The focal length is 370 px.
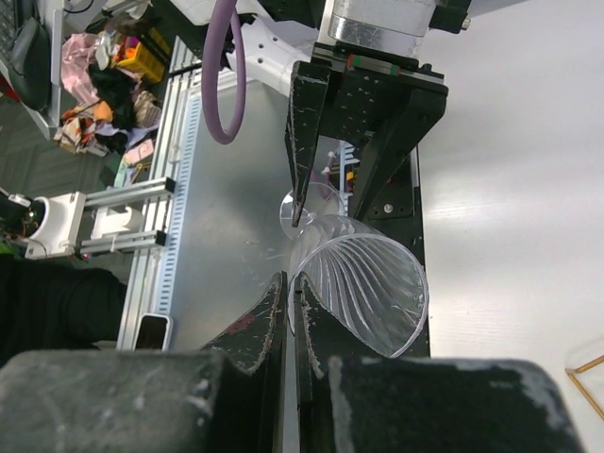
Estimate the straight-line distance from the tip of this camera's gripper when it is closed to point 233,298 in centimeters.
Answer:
52.0

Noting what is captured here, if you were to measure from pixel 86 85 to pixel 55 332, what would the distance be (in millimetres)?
1862

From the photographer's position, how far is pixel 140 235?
757 millimetres

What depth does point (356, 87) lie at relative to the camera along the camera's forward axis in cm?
21.9

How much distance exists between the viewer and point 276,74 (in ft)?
1.574

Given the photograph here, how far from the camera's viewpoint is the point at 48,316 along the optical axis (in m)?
0.898

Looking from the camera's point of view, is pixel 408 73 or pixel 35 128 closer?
pixel 408 73

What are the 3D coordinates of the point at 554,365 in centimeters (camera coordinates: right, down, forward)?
(29.7, 16.0, 43.0)

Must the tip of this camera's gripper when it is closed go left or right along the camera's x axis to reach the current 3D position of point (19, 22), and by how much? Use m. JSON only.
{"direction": "left", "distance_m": 0.328}

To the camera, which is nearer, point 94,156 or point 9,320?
point 9,320

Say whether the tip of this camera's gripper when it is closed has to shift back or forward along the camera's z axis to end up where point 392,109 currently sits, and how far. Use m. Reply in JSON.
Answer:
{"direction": "forward", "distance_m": 0.084}

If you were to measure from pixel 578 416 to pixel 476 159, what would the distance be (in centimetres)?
34.5

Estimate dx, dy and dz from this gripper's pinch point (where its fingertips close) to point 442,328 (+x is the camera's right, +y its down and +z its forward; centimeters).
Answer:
(19.2, 11.3, 34.5)

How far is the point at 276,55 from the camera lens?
1.558 ft

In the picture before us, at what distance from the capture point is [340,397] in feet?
0.112

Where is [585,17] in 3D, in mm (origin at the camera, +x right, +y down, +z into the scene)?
(417, -312, 539)

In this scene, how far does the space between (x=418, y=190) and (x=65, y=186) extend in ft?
8.320

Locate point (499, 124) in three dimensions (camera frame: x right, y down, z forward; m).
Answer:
(0.294, -0.157, 0.545)

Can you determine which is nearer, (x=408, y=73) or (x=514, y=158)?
(x=408, y=73)

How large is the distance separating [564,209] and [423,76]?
1.254 ft

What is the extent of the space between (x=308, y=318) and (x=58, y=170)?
9.727ft

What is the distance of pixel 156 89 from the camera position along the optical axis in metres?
2.266

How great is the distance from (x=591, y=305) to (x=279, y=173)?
0.501 meters

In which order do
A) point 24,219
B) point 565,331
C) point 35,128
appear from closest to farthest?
point 565,331
point 24,219
point 35,128

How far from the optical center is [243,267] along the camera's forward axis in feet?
2.158

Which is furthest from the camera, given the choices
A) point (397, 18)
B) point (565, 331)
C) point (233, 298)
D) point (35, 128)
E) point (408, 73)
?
point (35, 128)

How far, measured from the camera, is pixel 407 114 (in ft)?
0.708
